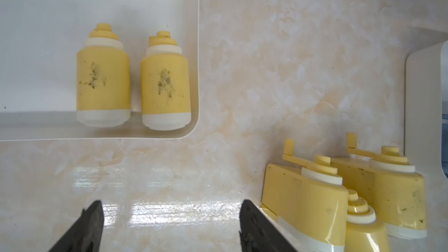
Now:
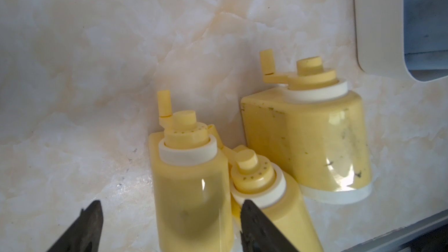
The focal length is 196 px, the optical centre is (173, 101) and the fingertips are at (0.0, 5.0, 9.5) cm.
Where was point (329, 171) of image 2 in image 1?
[403, 214]
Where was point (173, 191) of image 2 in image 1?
[323, 196]
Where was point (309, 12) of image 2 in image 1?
[376, 116]
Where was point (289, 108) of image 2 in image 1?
[377, 171]
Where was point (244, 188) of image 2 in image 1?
[348, 210]
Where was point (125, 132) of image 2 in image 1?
[252, 158]
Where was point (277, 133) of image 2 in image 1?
[364, 185]
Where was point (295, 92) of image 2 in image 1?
[380, 163]
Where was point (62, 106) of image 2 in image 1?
[222, 129]
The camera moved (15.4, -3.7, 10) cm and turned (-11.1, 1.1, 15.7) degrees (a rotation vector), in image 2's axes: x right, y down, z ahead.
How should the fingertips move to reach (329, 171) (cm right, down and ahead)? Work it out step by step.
Match in image 1: (403, 214)
Lens distortion: small
Without the rotation = (403, 214) rotated by (11.1, -1.1, -15.7) degrees = (397, 108)
Disparity in x = 397 − 329 = 68 px
Pixels from centre = 397 − 173 = 224 px
Depth = (focal length × move right − pixels from centre × move ahead) / disparity = (196 × 15.4 − 224 × 10) / 68 = (3018.4 − 2240) / 68 = 778.4 / 68 = 11.4 cm
Right of the camera ≈ 9.1 cm
Down from the camera ≈ 3.9 cm
Offset = (right, down, depth) − fingertips = (9.1, 3.9, 11.4) − (0.0, 5.0, 9.5) = (9.1, -1.1, 1.9) cm
Would the fingertips close on that exact spot? no
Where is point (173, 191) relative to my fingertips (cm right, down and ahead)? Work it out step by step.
Match in image 1: (323, 196)
Lens distortion: small
Without the rotation = (323, 196) rotated by (11.1, -1.1, -15.7) degrees = (324, 113)
Disparity in x = 324 − 173 = 151 px
Pixels from centre = 324 − 173 = 151 px
Depth = (focal length × move right − pixels from centre × move ahead) / disparity = (196 × 15.4 − 151 × 10) / 151 = (3018.4 − 1510) / 151 = 1508.4 / 151 = 10.0 cm
Right of the camera ≈ 0.0 cm
Down from the camera ≈ 4.3 cm
Offset = (right, down, depth) − fingertips = (0.0, 4.3, 10.0) − (0.0, 5.0, 9.5) = (0.0, -0.7, 0.5) cm
Would the fingertips close on that exact spot? maybe
